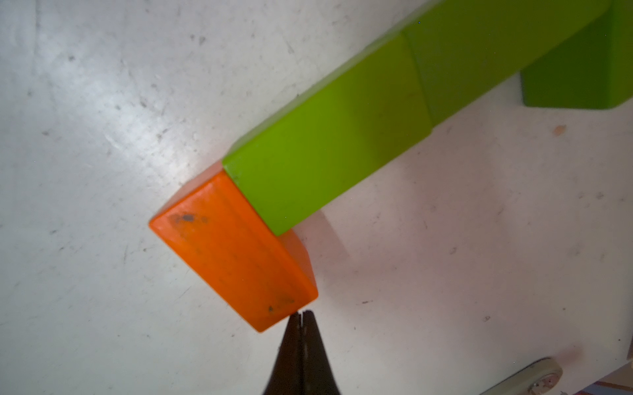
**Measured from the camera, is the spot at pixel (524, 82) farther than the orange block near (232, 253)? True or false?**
True.

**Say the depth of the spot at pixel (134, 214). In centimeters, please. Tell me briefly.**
The depth of the spot at pixel (134, 214) is 9.5 cm.

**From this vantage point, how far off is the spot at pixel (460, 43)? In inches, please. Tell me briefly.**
In this image, the depth of the spot at pixel (460, 43) is roughly 2.5 in.

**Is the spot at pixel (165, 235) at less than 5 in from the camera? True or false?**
True.

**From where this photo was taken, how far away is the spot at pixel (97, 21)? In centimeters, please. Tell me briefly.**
Looking through the camera, the spot at pixel (97, 21) is about 7.1 cm away.

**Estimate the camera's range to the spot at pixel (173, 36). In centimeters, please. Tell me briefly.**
The spot at pixel (173, 36) sits 7.5 cm from the camera.

